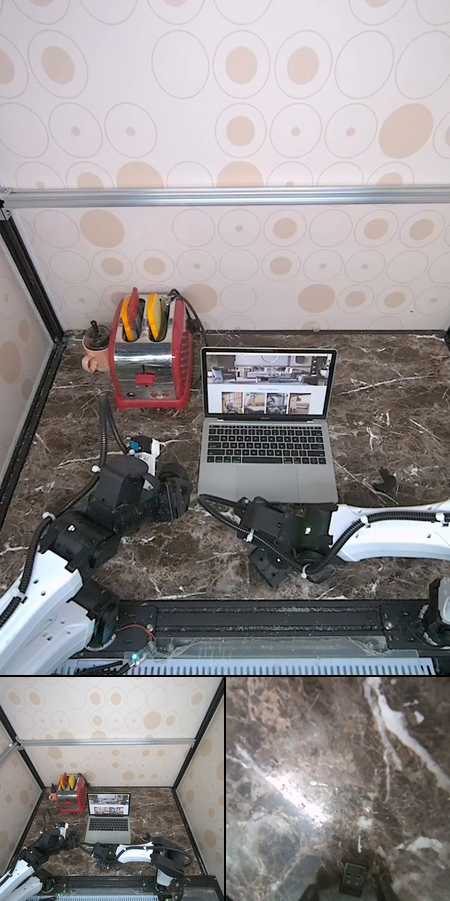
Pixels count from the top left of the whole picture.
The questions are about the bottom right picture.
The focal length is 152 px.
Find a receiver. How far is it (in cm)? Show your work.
Position in the image: (352, 879)
Endpoints: (349, 895), (357, 863)
Size in the image = √((357 - 349)² + (895 - 863)²) = 33 px
Real size ≈ 2.1 cm
Distance = focal length · real size / size in the image = 152 · 2.1 / 33 = 9.7 cm
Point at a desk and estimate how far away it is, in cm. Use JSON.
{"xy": [272, 764], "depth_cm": 8.8}
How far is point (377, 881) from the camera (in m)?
0.10
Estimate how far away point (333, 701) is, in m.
0.08
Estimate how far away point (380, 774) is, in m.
0.09
